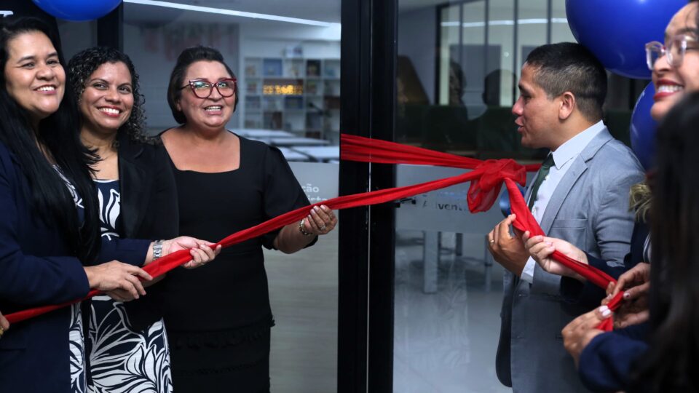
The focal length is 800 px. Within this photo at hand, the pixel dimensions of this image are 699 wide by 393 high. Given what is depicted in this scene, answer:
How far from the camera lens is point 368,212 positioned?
337 cm

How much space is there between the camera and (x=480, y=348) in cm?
360

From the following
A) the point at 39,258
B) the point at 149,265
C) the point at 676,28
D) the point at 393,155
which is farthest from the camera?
the point at 393,155

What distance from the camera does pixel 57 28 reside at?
11.2ft

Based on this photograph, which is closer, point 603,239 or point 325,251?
point 603,239

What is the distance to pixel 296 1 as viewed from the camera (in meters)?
3.38

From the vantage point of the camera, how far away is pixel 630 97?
12.7 ft

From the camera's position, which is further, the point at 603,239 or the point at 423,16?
the point at 423,16

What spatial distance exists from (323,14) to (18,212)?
167 centimetres

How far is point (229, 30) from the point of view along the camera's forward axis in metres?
3.42

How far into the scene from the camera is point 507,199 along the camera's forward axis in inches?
113

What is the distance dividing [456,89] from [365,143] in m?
0.52

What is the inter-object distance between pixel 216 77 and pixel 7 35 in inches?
33.5

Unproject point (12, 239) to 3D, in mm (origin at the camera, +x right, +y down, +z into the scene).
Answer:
(-865, 109, 2043)

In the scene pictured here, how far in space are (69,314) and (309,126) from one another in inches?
58.4

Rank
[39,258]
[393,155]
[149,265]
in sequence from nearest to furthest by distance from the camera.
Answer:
[39,258] < [149,265] < [393,155]

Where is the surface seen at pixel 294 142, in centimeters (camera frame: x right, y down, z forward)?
(-24, -24, 346)

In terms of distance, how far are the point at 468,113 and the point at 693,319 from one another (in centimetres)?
235

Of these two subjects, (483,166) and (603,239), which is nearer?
(603,239)

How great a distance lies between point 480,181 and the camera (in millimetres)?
2707

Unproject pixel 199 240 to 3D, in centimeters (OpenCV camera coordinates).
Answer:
(-50, 15, 265)

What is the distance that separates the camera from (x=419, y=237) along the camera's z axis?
346cm

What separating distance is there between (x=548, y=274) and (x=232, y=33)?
1.82 metres
